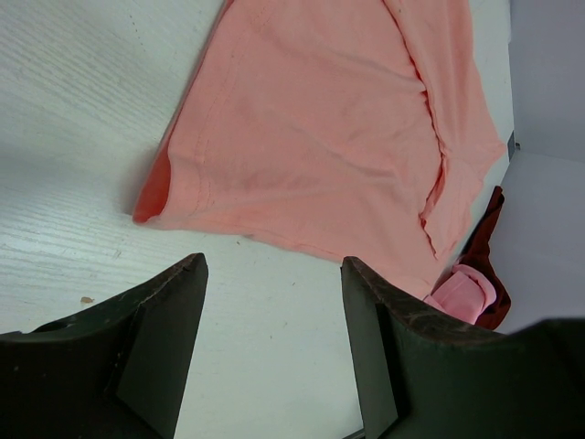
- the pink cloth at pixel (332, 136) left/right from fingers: Right 43mm.
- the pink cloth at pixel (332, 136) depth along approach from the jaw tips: 167mm.
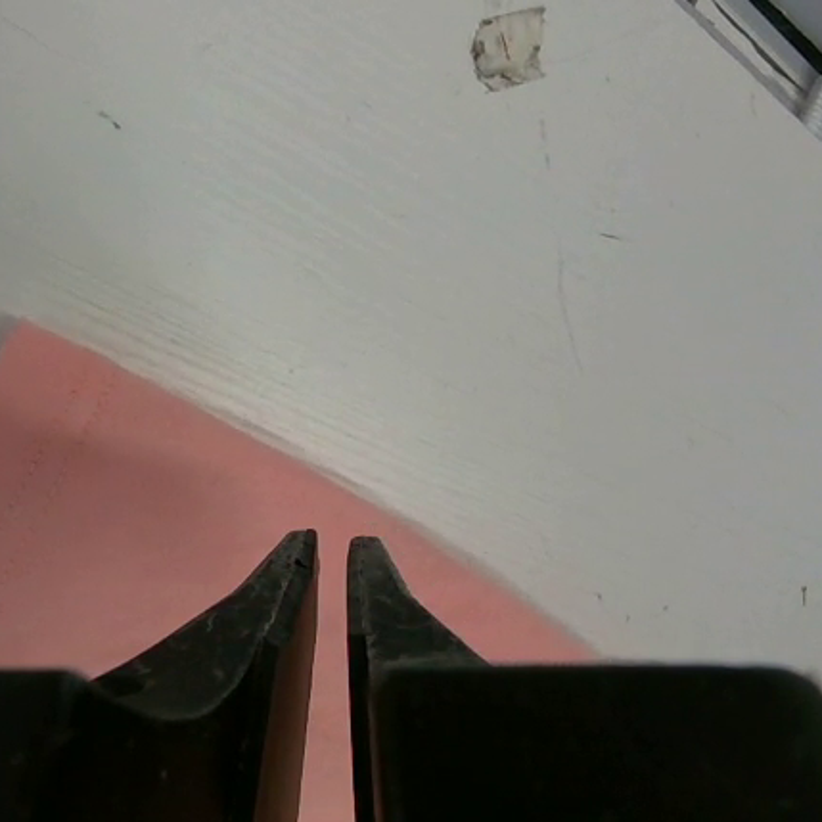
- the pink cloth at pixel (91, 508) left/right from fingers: Left 64mm.
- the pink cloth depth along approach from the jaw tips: 33mm.
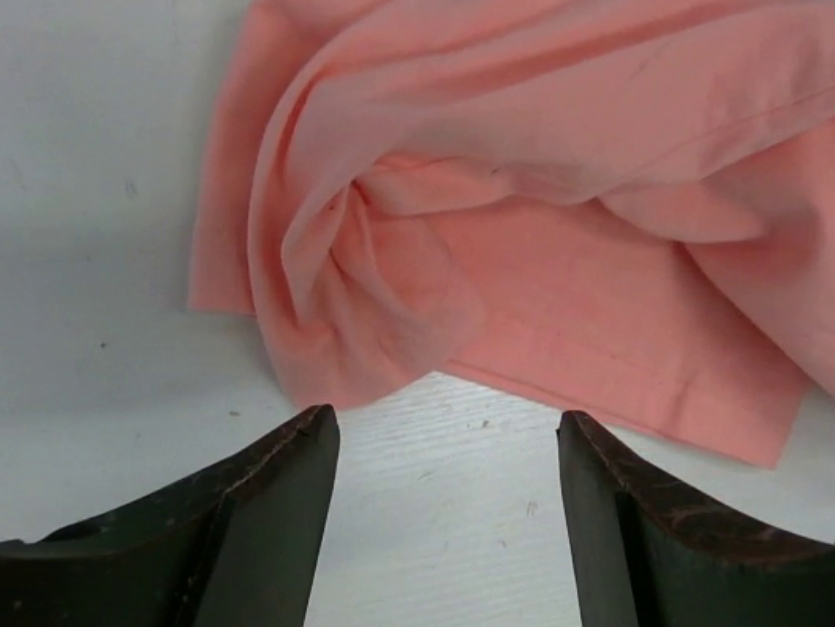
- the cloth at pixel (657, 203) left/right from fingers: Right 69mm.
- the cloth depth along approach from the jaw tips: 92mm.
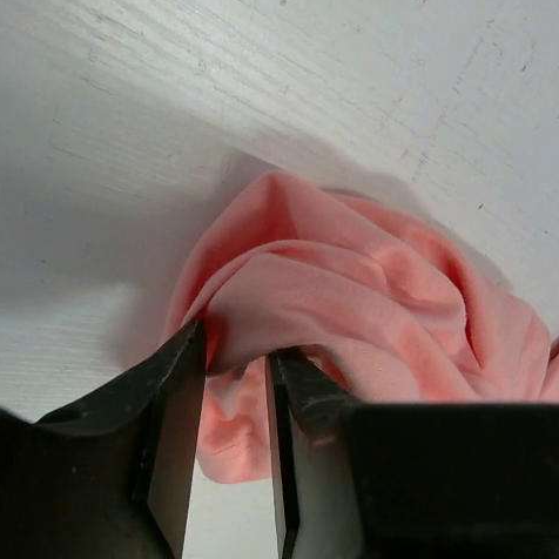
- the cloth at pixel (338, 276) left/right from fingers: Right 32mm.
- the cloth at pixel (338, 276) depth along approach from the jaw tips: 8mm.
